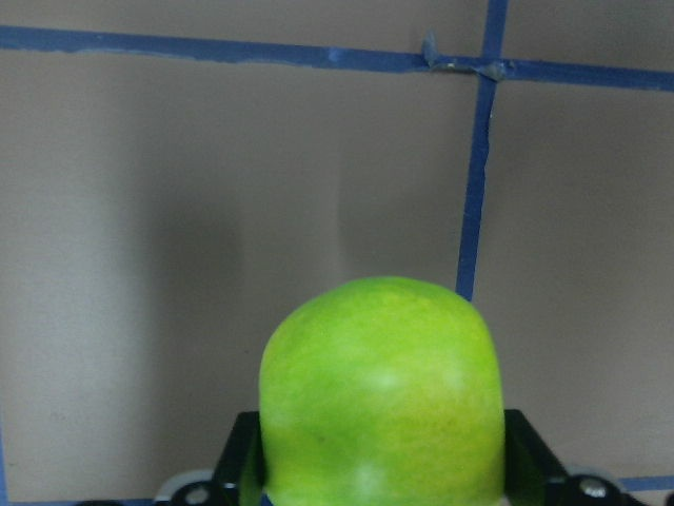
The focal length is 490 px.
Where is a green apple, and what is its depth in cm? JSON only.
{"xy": [382, 403], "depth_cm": 12.4}
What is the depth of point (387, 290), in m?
0.14
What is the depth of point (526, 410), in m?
0.28
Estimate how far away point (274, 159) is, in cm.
24.2
